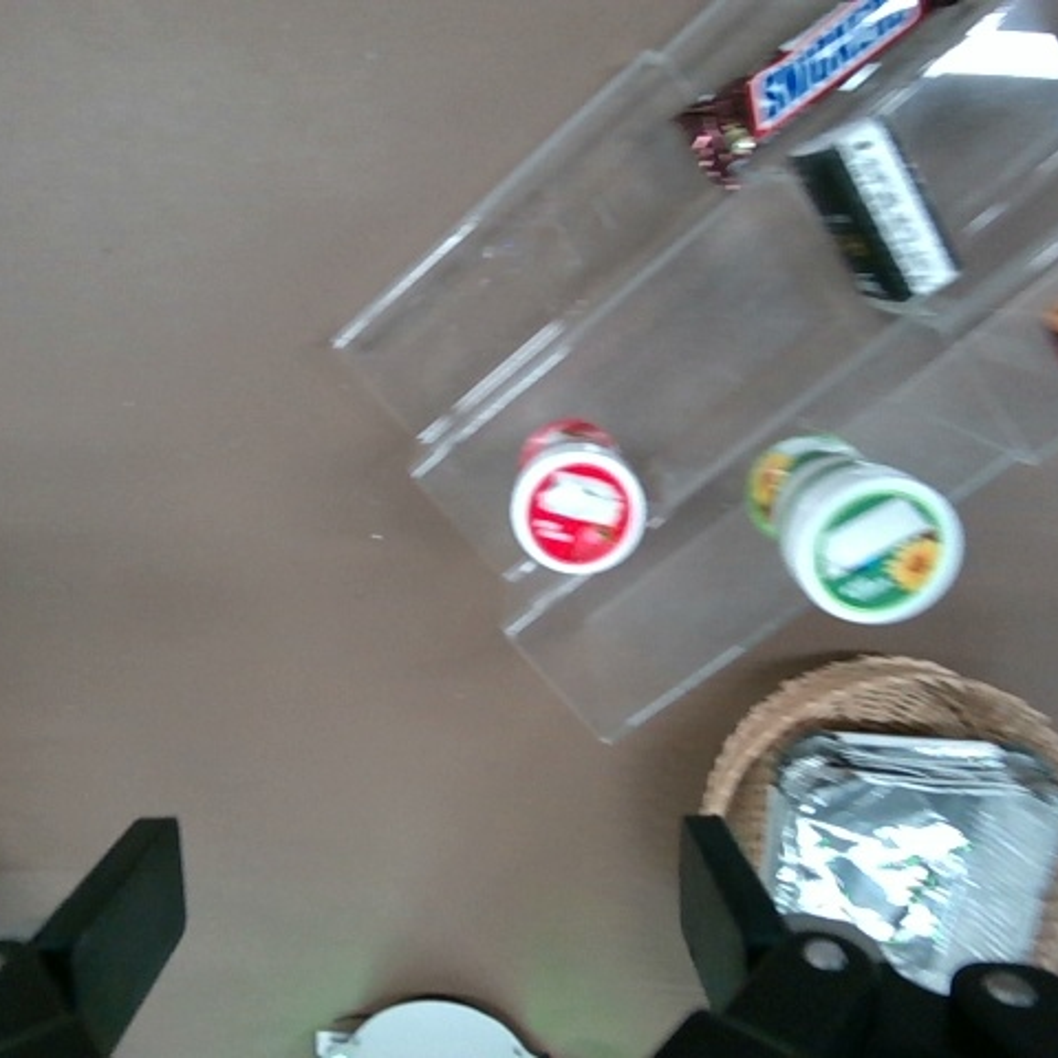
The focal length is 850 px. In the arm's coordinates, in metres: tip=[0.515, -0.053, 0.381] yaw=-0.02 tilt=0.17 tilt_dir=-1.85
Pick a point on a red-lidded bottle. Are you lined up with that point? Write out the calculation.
Red-lidded bottle: at (576, 503)
Going straight down, the gripper lands at: (500, 437)
Gap right in the image ≈ 0.038 m
Gap up in the image ≈ 0.002 m
Image right, in the arm's axes = (cos(yaw), sin(yaw)) = (cos(-0.02), sin(-0.02)) = (1.000, -0.020)
Image up, in the arm's axes = (-sin(yaw), cos(yaw)) = (0.020, 1.000)
Move = gap right · image right + gap up · image up = 0.038 · (1.000, -0.020) + 0.002 · (0.020, 1.000) = (0.038, 0.001) m
Goal = tip + move = (0.515, -0.053) + (0.038, 0.001) = (0.553, -0.052) m
Length of the move = √(0.038² + 0.001²) = 0.038 m
Lined up (within 0.02 m)? 0.038 ≥ 0.02, so no
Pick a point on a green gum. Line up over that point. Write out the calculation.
Green gum: at (869, 536)
Going straight down, the gripper lands at: (500, 437)
Gap right in the image ≈ 0.137 m
Gap up in the image ≈ 0.005 m (measured in the arm's xy plane; from this camera angle, the point appears below the landing spot)
Image right, in the arm's axes = (cos(yaw), sin(yaw)) = (cos(-0.02), sin(-0.02)) = (1.000, -0.020)
Image up, in the arm's axes = (-sin(yaw), cos(yaw)) = (0.020, 1.000)
Move = gap right · image right + gap up · image up = 0.137 · (1.000, -0.020) + 0.005 · (0.020, 1.000) = (0.137, 0.002) m
Goal = tip + move = (0.515, -0.053) + (0.137, 0.002) = (0.652, -0.051) m
Length of the move = √(0.137² + 0.002²) = 0.137 m
Lined up before moving (within 0.02 m)? 0.137 ≥ 0.02, so no
